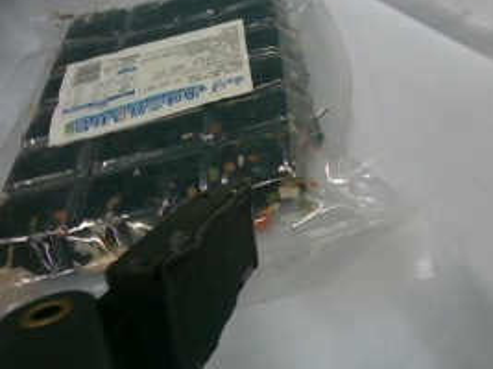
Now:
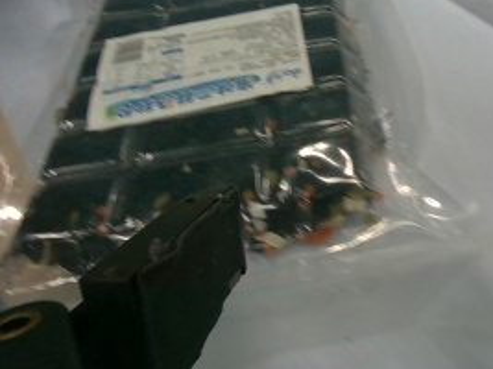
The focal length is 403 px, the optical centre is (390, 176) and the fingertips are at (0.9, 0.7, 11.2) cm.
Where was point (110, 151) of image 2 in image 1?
[69, 162]
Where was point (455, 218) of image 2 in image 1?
[383, 198]
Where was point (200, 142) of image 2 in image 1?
[150, 149]
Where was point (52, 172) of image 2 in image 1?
[15, 185]
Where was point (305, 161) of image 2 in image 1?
[244, 157]
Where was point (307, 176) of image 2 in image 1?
[246, 170]
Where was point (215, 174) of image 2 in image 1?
[162, 175]
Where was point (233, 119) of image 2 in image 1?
[181, 125]
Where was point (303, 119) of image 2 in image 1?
[244, 120]
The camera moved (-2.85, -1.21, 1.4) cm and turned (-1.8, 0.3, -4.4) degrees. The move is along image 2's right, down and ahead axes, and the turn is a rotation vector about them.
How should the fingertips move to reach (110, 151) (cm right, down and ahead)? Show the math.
Match in image 1: (69, 162)
Lens distortion: small
Corrected for the turn = (69, 162) rotated by (1.8, -0.3, 4.4) degrees = (67, 124)
Parallax in x = 67 − 110 = -43 px
Pixels from centre = 67 − 390 = -323 px
Depth = (focal length × move right − pixels from centre × move ahead) / parallax = (403 × (-2.85) − (-323) × 1.4) / (-43) = (-1148.55 − (-452.2)) / (-43) = -696.35 / (-43) = 16.2 cm
Right of the camera = (x − centre x) × depth / focal length = (110 − 390) × 16.2 / 403 = -11.3 cm
Down from the camera = (y − centre y) × depth / focal length = (151 − 176) × 16.2 / 403 = -1.0 cm
From the fingertips = (right, down, depth) − fingertips = (-11.3, -1.0, 16.2) − (0.9, 0.7, 11.2) = (-12.2, -1.7, 5.0) cm
Is that point where the fingertips would close? no
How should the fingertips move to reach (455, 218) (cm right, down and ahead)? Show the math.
Match in image 1: (383, 198)
Lens distortion: small
Corrected for the turn = (383, 198) rotated by (1.8, -0.3, 4.4) degrees = (380, 185)
Parallax in x = 380 − 455 = -75 px
Pixels from centre = 380 − 390 = -10 px
Depth = (focal length × move right − pixels from centre × move ahead) / parallax = (403 × (-2.85) − (-10) × 1.4) / (-75) = (-1148.55 − (-14)) / (-75) = -1134.55 / (-75) = 15.1 cm
Right of the camera = (x − centre x) × depth / focal length = (455 − 390) × 15.1 / 403 = 2.4 cm
Down from the camera = (y − centre y) × depth / focal length = (218 − 176) × 15.1 / 403 = 1.6 cm
From the fingertips = (right, down, depth) − fingertips = (2.4, 1.6, 15.1) − (0.9, 0.7, 11.2) = (1.5, 0.9, 3.9) cm
Is that point where the fingertips would close? no
